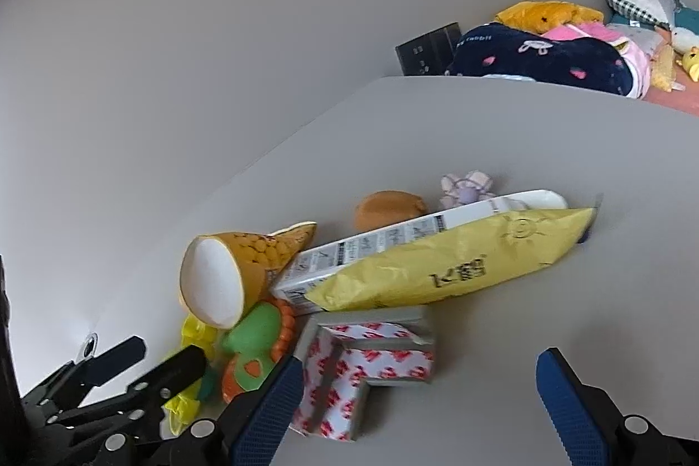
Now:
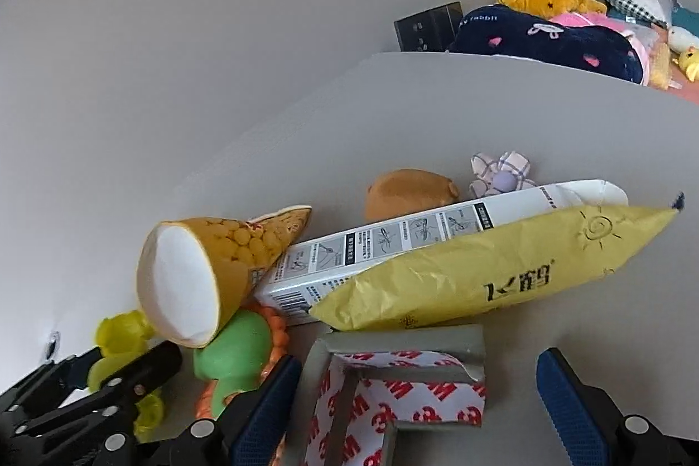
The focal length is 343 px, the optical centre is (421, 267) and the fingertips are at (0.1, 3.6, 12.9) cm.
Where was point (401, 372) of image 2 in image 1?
[372, 343]
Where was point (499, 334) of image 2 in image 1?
[453, 316]
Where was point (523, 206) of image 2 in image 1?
[473, 215]
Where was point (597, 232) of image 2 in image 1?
[523, 232]
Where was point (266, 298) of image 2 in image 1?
[279, 292]
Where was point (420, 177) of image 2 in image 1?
[394, 197]
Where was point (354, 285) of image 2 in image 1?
[336, 277]
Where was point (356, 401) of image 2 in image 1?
[340, 364]
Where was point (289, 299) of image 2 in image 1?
[296, 293]
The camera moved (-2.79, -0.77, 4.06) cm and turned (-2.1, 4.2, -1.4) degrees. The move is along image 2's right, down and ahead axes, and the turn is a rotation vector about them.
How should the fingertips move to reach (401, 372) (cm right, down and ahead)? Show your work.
Match in image 1: (372, 343)
Lens distortion: small
Corrected for the turn = (372, 343) rotated by (2.1, -4.2, 1.4) degrees = (345, 329)
Shift in x = 345 - 401 = -56 px
Pixels from centre = 345 - 421 = -76 px
Depth = (focal length * move right - pixels from centre * move ahead) / shift = (343 * (-2.79) - (-76) * 4.06) / (-56) = (-956.97 - (-308.56)) / (-56) = -648.41 / (-56) = 11.6 cm
Right of the camera: about -0.7 cm
Down from the camera: about 3.7 cm
From the fingertips = (right, down, depth) - fingertips = (-0.7, 3.7, 11.6) - (0.1, 3.6, 12.9) = (-0.8, 0.1, -1.3) cm
Between the fingers? yes
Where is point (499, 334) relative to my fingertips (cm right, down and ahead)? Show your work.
Match in image 1: (453, 316)
Lens distortion: small
Corrected for the turn = (453, 316) rotated by (2.1, -4.2, 1.4) degrees = (427, 304)
Shift in x = 427 - 499 = -72 px
Pixels from centre = 427 - 421 = 6 px
Depth = (focal length * move right - pixels from centre * move ahead) / shift = (343 * (-2.79) - 6 * 4.06) / (-72) = (-956.97 - 24.36) / (-72) = -981.33 / (-72) = 13.6 cm
Right of the camera: about 3.2 cm
Down from the camera: about 2.8 cm
From the fingertips = (right, down, depth) - fingertips = (3.2, 2.8, 13.6) - (0.1, 3.6, 12.9) = (3.1, -0.8, 0.7) cm
Between the fingers? maybe
